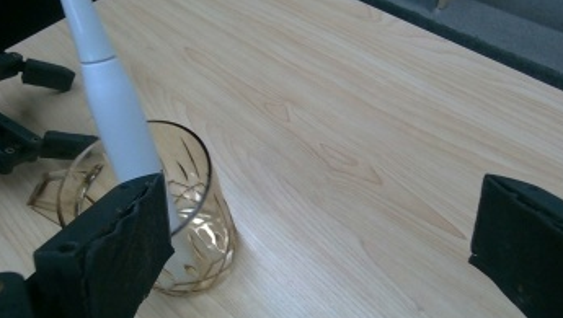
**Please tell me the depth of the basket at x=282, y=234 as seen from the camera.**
The camera can't see the basket from here.

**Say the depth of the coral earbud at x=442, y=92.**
No coral earbud in view, so I can't say.

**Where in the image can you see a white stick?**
x=111, y=103

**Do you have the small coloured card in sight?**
No

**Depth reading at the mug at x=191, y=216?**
It's 16.3 cm away.

